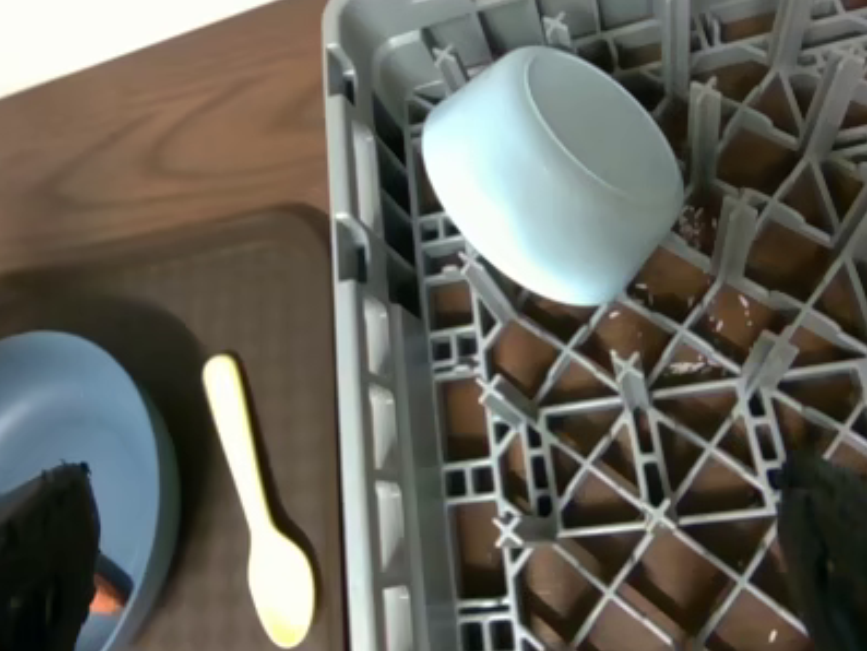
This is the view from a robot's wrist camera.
**In this picture, the white bowl @ (562,169) is left of the gripper or right?
(A) right
(B) left**
A

**How much reach is still needed along the approach axis to get level with the white bowl @ (562,169)?
(A) 13.6 cm
(B) 19.9 cm**
B

